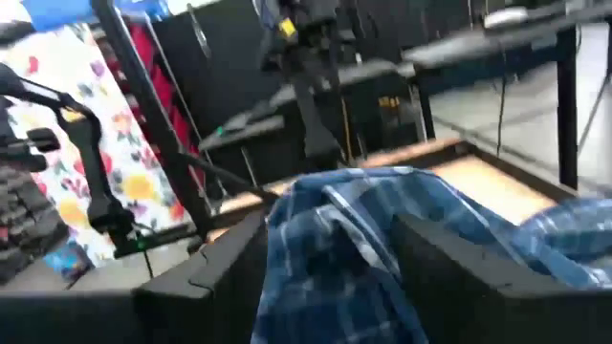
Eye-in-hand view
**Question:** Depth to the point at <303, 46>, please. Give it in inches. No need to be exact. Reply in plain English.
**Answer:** The depth at the point at <303, 46> is 21 inches.

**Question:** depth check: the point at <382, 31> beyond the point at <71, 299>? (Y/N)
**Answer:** Y

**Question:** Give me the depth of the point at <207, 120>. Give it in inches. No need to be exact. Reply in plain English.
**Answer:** The picture puts the point at <207, 120> at a depth of 103 inches.

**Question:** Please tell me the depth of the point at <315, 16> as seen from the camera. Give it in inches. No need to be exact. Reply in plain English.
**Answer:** The camera is separated from the point at <315, 16> by 20 inches.

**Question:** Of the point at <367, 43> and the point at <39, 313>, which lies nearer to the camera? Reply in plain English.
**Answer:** In this photo, of the point at <367, 43> and the point at <39, 313>, the one closer to the camera is the point at <39, 313>.

